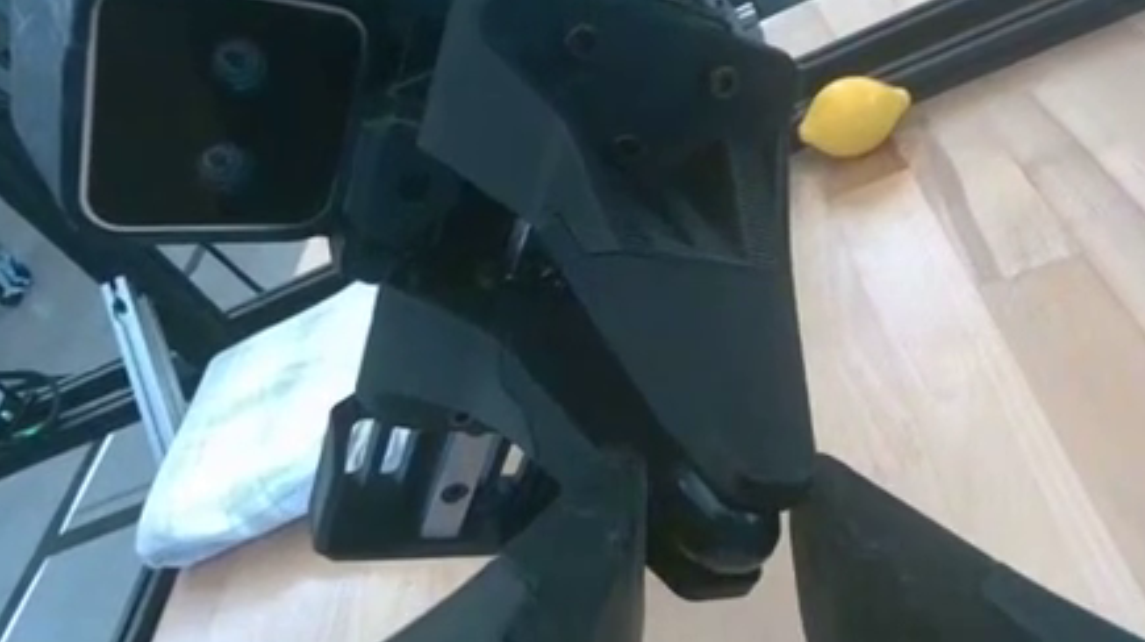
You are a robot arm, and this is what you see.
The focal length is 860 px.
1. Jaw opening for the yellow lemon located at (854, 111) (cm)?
4.3 centimetres
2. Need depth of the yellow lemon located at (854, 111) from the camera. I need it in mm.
463 millimetres
